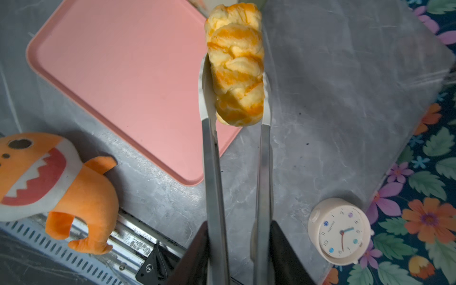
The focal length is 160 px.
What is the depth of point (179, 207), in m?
0.335
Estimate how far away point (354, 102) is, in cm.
36.9
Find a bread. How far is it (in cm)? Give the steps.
Location: (233, 23)
Edges: (211, 67), (263, 63)
Apparent size = sqrt((263 - 211)**2 + (67 - 63)**2) = 52 px
Real size ~ 5.0 cm
Depth = focal length * real size / apparent size = 160 * 5.0 / 52 = 15.4 cm
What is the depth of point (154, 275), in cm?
31.0
